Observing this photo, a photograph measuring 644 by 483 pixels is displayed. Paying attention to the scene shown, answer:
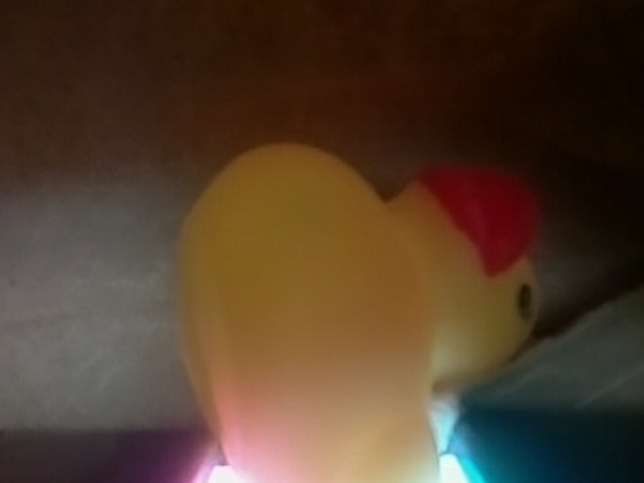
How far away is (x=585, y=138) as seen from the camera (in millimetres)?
73

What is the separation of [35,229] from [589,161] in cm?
6.2

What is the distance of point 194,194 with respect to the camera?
6.7 centimetres

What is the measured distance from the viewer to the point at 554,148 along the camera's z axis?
0.073 m

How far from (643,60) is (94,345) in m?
0.068

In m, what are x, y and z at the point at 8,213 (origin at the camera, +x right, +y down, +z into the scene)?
(-0.032, -0.003, 0.064)

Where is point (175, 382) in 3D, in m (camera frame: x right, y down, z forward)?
(-0.016, 0.015, 0.067)

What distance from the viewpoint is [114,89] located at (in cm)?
6.3

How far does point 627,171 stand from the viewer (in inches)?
2.89

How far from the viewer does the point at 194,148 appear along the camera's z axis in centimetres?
6.6

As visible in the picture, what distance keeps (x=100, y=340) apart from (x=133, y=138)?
0.070 ft

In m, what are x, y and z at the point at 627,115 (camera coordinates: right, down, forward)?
(0.035, -0.014, 0.072)

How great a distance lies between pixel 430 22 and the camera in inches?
2.64

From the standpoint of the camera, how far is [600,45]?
7.0 centimetres

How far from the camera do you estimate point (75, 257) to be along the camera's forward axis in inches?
2.55

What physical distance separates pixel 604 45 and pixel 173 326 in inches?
2.23

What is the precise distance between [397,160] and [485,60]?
0.047 feet
